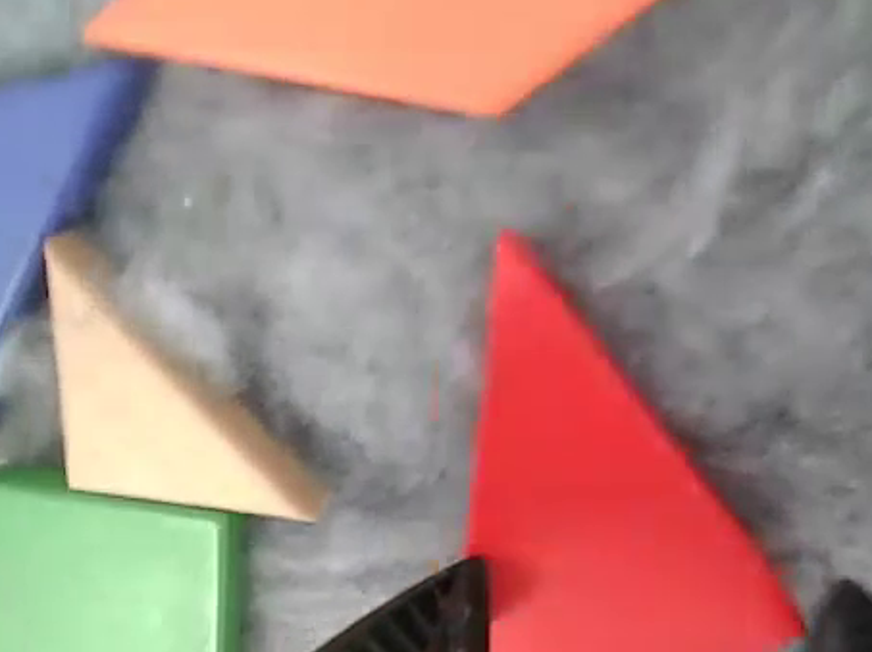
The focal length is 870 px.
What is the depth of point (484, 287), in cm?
11.7
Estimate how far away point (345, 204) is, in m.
0.114
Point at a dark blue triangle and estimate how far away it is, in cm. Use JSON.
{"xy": [12, 158], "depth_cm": 10.6}
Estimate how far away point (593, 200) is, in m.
0.113
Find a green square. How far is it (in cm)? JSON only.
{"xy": [110, 595], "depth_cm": 12.6}
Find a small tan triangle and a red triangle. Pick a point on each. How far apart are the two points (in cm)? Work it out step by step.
Small tan triangle: at (153, 433), depth ≈ 11.9 cm
Red triangle: at (580, 539), depth ≈ 11.6 cm
Offset in the image plane ≈ 6.0 cm
Depth offset = 11.9 − 11.6 = 0.3 cm
Total distance = √(offset in the image plane² + depth offset²) = √(6.0² + 0.3²) = 6.0 cm
